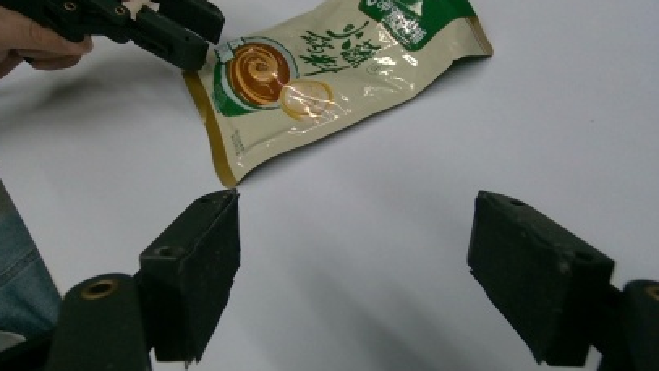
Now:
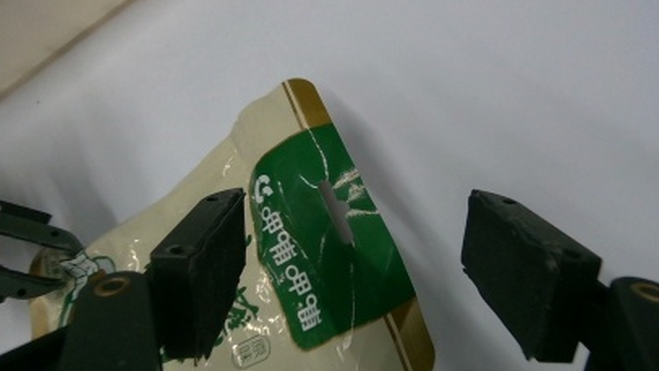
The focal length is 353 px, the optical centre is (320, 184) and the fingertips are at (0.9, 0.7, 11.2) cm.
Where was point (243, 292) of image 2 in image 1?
[369, 41]
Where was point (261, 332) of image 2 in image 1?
[384, 62]
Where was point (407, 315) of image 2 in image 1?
[475, 21]
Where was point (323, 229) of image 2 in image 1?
out of view
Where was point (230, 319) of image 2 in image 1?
[360, 57]
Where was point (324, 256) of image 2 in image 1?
[423, 10]
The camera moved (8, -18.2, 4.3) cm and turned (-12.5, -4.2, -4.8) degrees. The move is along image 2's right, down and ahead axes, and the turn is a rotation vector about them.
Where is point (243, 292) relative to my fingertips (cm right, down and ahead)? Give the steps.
Same point in image 1: (369, 41)
Lens distortion: small
Corrected for the turn = (369, 41) rotated by (12.5, 4.2, 4.8) degrees = (421, -56)
Disparity in y = -56 - 292 = -348 px
Pixels from centre = -56 - 184 = -240 px
Depth = (focal length * move down - pixels from centre * move ahead) / disparity = (353 * (-18.2) - (-240) * 4.3) / (-348) = (-6424.6 - (-1032)) / (-348) = -5392.6 / (-348) = 15.5 cm
Right of the camera = (x - centre x) * depth / focal length = (243 - 320) * 15.5 / 353 = -3.4 cm
Down from the camera = (y - centre y) * depth / focal length = (292 - 184) * 15.5 / 353 = 4.7 cm
From the fingertips = (right, down, depth) - fingertips = (-3.4, 4.7, 15.5) - (0.9, 0.7, 11.2) = (-4.3, 4.0, 4.3) cm
If I closed now, would that point be between the fingertips? no
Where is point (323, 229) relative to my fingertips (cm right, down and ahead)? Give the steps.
Same point in image 1: out of view, so can't triangulate
Depth ≈ 13.2 cm
Right of the camera = (x - centre x) * depth / focal length = (323 - 320) * 13.2 / 353 = 0.1 cm
Down from the camera = (y - centre y) * depth / focal length = (229 - 184) * 13.2 / 353 = 1.7 cm
From the fingertips = (right, down, depth) - fingertips = (0.1, 1.7, 13.2) - (0.9, 0.7, 11.2) = (-0.8, 1.0, 2.0) cm
If I closed now, would that point be between the fingertips? no
